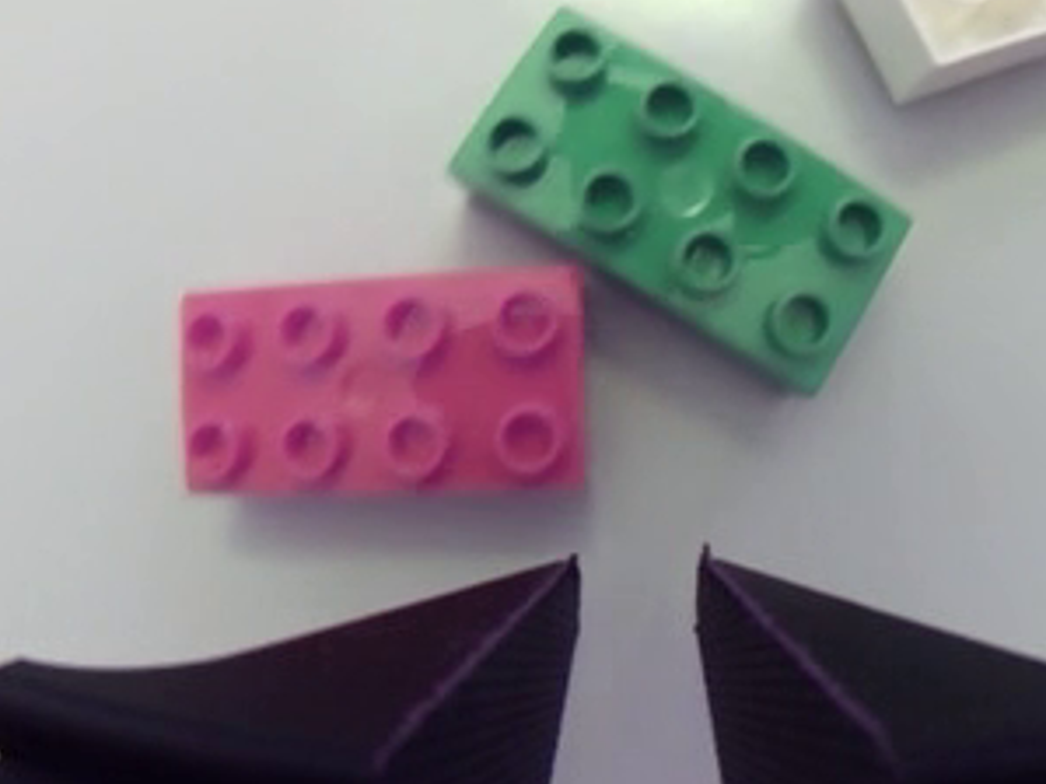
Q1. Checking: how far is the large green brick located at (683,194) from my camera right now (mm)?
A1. From where the picture was taken, the large green brick located at (683,194) is about 112 millimetres away.

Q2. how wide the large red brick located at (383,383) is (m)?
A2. To grasp the large red brick located at (383,383), the gripper must open about 0.030 metres.

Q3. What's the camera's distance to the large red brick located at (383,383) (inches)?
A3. In this image, the depth of the large red brick located at (383,383) is roughly 4.3 inches.

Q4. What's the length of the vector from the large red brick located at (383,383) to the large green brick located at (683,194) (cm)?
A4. Straight-line distance, the large red brick located at (383,383) to the large green brick located at (683,194): 5.0 centimetres.

